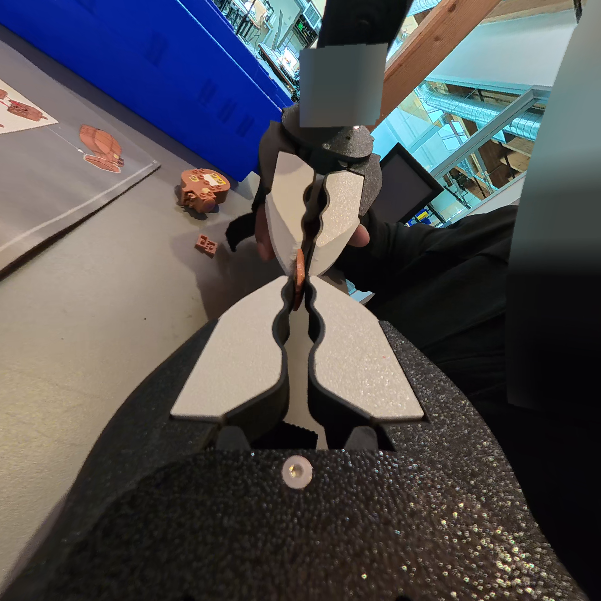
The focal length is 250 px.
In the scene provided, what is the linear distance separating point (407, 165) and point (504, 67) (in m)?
3.388

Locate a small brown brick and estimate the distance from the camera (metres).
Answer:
[206, 243], 0.220 metres

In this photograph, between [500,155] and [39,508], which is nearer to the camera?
[39,508]

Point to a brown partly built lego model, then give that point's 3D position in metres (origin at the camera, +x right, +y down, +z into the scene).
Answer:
(203, 190), at (-0.090, -0.101, 0.232)

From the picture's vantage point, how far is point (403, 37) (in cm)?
446.3

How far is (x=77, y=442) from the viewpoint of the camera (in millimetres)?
101

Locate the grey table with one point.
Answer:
[81,325]

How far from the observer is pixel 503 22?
320.0cm

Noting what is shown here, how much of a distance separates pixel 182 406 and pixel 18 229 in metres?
0.133

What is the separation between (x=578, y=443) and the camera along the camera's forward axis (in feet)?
0.594

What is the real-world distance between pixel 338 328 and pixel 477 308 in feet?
0.874

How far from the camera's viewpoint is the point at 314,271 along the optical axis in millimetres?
150

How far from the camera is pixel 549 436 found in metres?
0.192

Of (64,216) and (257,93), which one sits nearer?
(64,216)

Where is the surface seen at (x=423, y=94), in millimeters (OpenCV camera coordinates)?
(2236, -3757, 4589)

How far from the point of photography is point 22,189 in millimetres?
134

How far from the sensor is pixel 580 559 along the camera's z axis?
0.515ft

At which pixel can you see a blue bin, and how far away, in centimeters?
[146,65], 22.7 centimeters

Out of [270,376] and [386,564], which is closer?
[386,564]

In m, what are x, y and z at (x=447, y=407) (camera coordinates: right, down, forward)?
(0.038, 0.027, 0.065)

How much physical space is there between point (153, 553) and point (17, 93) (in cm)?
27.2
